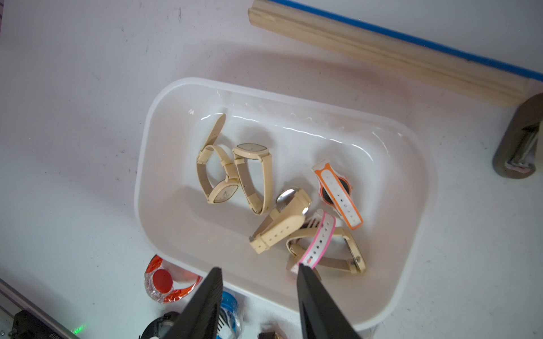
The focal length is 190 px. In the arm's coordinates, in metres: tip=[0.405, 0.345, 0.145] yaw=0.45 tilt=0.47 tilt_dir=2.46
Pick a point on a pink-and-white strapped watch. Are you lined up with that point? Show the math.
Pink-and-white strapped watch: at (319, 241)
Where the gripper would land: (284, 219)
Offset right in the picture ≈ 0.032 m
Offset up in the picture ≈ -0.012 m
Picture right, in the arm's axes = (cos(yaw), sin(yaw)) = (cos(0.45), sin(0.45)) = (0.900, 0.435)
Picture up, in the arm's axes = (-sin(yaw), cos(yaw)) = (-0.435, 0.900)
Move = offset right × picture right + offset up × picture up = 0.032 × (0.900, 0.435) + (-0.012) × (-0.435, 0.900) = (0.034, 0.003) m
Goal = tip + move = (0.405, 0.345) + (0.034, 0.003) = (0.439, 0.348) m
Length of the move = √(0.034² + 0.003²) = 0.034 m
Lined up (within 0.02 m)? 0.034 ≥ 0.02, so no
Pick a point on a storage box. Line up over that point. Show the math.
Storage box: at (140, 188)
Where the gripper would land: (284, 219)
Offset right in the picture ≈ -0.154 m
Offset up in the picture ≈ 0.026 m
Picture right, in the arm's axes = (cos(yaw), sin(yaw)) = (cos(0.45), sin(0.45)) = (0.900, 0.435)
Picture up, in the arm's axes = (-sin(yaw), cos(yaw)) = (-0.435, 0.900)
Move = offset right × picture right + offset up × picture up = -0.154 × (0.900, 0.435) + 0.026 × (-0.435, 0.900) = (-0.150, -0.044) m
Goal = tip + move = (0.405, 0.345) + (-0.150, -0.044) = (0.255, 0.301) m
Length of the move = √((-0.150)² + (-0.044)²) = 0.156 m
Lined up before the move (within 0.02 m)? 0.156 ≥ 0.02, so no
